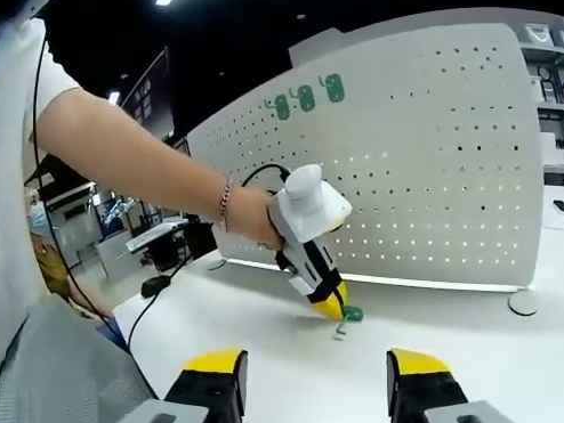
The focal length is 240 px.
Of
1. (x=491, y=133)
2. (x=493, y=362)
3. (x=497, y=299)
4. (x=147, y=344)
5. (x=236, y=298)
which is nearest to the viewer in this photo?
(x=493, y=362)

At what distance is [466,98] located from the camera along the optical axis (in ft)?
0.673

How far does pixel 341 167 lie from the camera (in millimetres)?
352

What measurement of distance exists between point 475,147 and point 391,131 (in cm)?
11.5

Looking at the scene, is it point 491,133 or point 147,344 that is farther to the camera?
point 147,344

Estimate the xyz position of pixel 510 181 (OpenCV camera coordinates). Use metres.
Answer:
(0.274, -0.048, 0.194)

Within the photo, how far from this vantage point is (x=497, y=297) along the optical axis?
0.221 meters

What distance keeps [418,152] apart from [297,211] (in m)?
0.177

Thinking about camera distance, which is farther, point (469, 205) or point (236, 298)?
point (236, 298)

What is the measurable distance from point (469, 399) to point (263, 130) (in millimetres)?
490

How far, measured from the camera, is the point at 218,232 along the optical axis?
0.644 meters

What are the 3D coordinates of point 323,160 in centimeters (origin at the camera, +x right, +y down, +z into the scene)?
(6.4, -8.1, 36.9)

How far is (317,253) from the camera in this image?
0.310 meters

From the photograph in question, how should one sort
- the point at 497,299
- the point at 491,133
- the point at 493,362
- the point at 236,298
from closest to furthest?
1. the point at 493,362
2. the point at 491,133
3. the point at 497,299
4. the point at 236,298

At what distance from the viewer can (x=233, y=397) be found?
0.065m

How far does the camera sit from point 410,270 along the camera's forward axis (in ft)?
1.062

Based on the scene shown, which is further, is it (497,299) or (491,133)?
(497,299)

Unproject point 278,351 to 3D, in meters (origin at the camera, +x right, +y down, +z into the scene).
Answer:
(-0.009, 0.180, 0.275)

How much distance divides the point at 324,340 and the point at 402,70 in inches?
14.49

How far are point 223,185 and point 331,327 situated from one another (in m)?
0.232

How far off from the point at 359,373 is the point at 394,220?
0.706 ft

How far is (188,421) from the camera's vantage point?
4.7 cm

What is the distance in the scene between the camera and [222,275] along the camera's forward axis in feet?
1.899
